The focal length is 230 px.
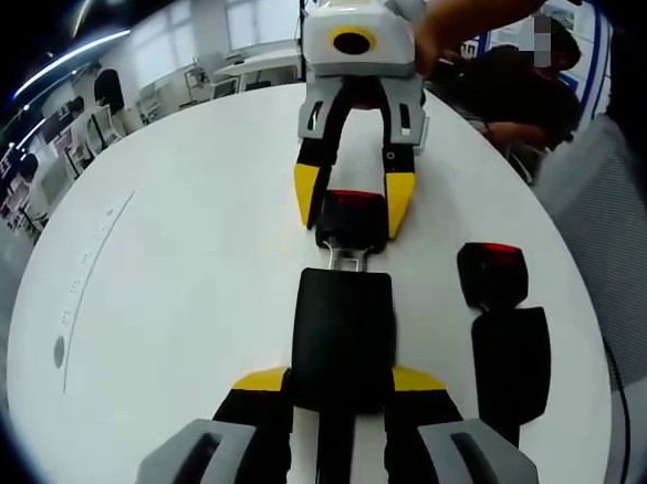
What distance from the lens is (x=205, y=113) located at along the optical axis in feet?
1.441

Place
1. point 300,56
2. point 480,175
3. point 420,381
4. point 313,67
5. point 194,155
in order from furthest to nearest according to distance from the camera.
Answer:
point 300,56
point 194,155
point 480,175
point 313,67
point 420,381

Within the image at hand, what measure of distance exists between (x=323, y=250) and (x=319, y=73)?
0.469 ft

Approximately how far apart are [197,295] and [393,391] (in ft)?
0.477

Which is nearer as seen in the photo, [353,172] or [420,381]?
[420,381]

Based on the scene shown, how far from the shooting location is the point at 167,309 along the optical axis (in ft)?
0.480

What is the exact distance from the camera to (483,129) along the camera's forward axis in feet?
1.793

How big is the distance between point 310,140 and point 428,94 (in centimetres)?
46.5

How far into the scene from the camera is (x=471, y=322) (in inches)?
5.00

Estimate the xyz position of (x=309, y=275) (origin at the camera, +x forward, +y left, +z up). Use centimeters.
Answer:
(12.3, 0.8, -1.8)

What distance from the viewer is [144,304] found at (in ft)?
0.489

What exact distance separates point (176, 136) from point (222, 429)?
1.644 ft

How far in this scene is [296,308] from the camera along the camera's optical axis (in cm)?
11.1

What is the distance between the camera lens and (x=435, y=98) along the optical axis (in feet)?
1.373

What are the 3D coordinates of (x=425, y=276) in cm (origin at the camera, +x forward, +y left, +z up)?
(15.2, -7.1, -2.4)

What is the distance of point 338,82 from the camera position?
0.155 meters

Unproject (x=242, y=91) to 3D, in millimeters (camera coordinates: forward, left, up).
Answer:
(1535, 667, 1233)

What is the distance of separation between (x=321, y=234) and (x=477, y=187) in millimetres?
186

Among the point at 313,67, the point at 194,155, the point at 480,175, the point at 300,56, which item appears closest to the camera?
the point at 313,67

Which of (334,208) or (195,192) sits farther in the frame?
(195,192)

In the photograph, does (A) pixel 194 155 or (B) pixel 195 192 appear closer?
(B) pixel 195 192

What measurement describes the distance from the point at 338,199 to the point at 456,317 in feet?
0.382

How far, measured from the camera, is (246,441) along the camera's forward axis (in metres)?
0.046
